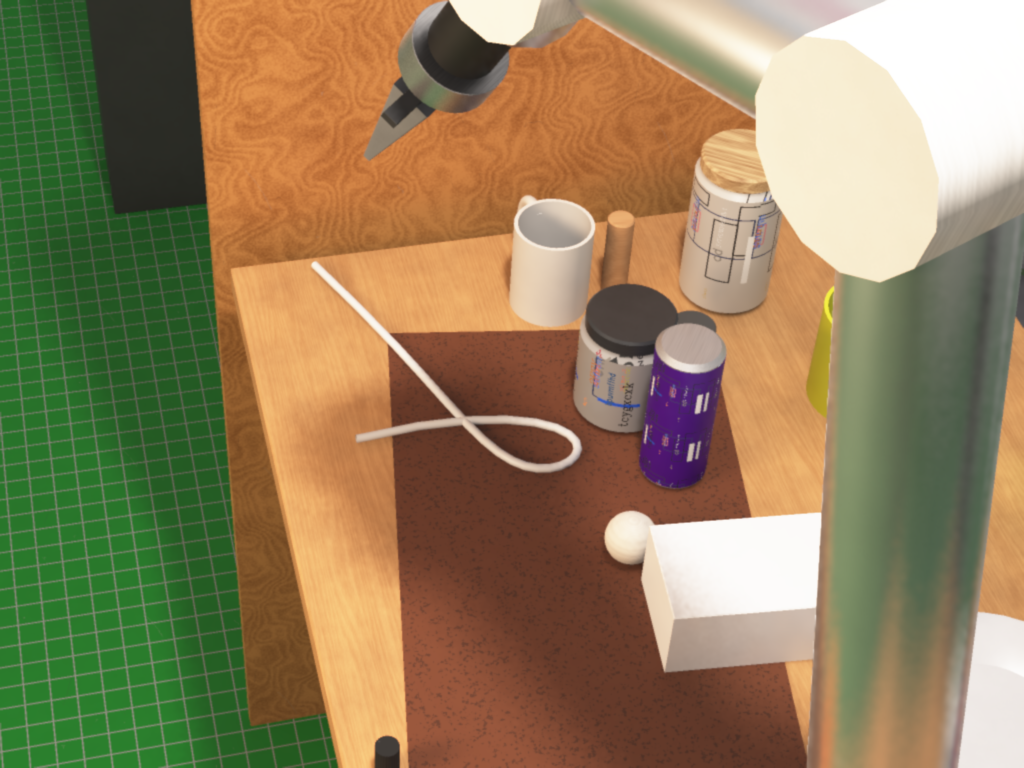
est. distance the ball at pixel (628, 537) to the box at pixel (733, 590)	0.3 feet
camera-to-ball at pixel (628, 537) distance	4.5 feet
line length the mug at pixel (551, 272) to the jar at pixel (729, 226)	0.5 feet
point (779, 582) observed depth	4.3 feet
